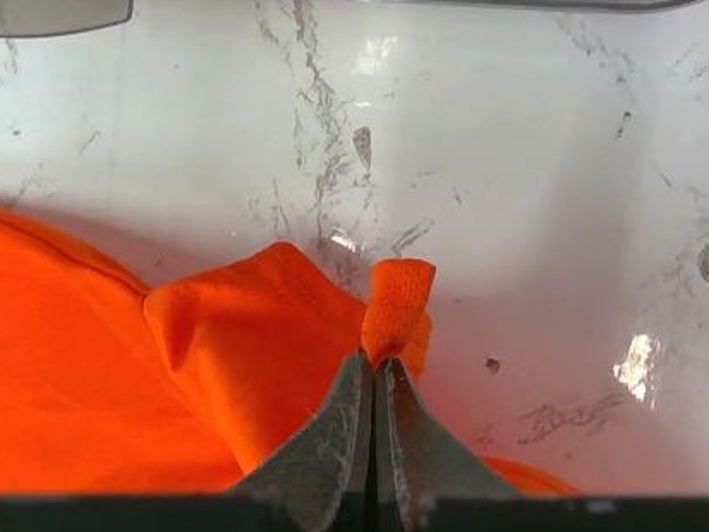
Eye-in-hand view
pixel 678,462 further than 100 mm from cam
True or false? true
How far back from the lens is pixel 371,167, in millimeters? Around 254 mm.
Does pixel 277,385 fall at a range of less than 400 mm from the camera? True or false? true
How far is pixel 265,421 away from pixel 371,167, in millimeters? It comes to 102 mm.
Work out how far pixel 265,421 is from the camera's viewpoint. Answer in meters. Looks like 0.213 m.
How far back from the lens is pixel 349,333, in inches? That's 9.7 in.
